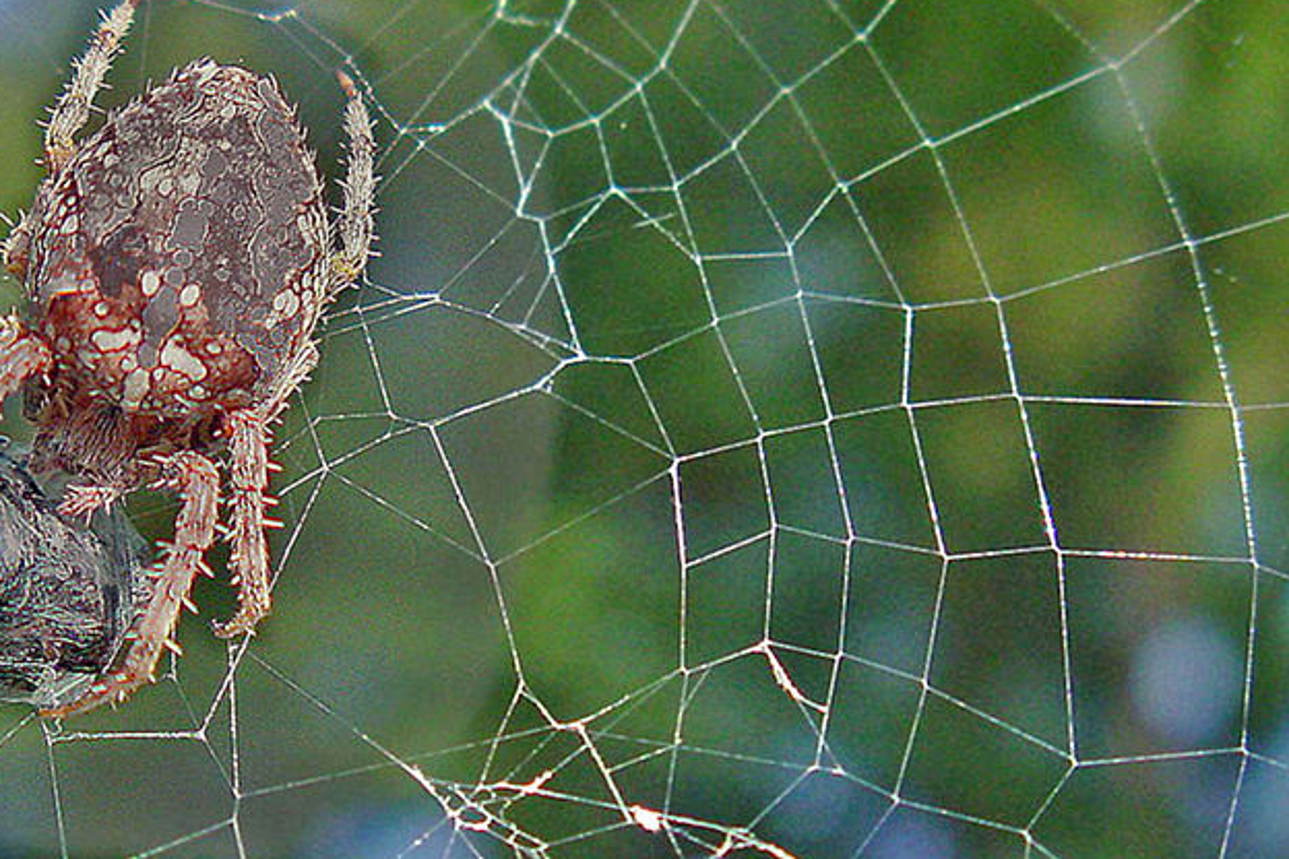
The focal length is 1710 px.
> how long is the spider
2 cm
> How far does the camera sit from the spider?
5 cm
